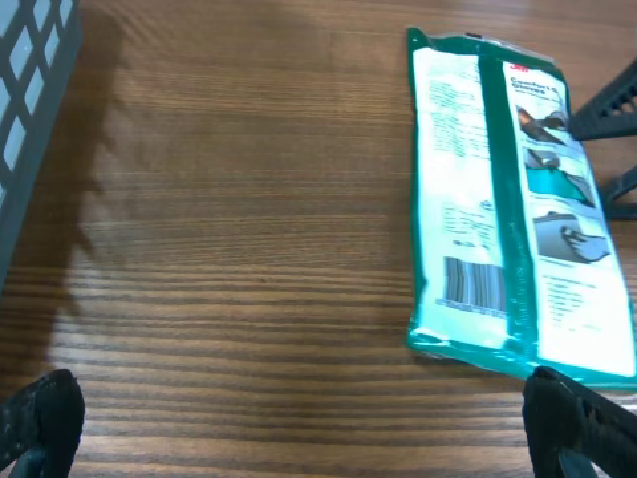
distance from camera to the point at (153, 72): 307 millimetres
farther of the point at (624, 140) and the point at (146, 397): the point at (624, 140)
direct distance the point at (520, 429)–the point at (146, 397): 188 millimetres
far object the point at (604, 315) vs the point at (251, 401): the point at (604, 315)
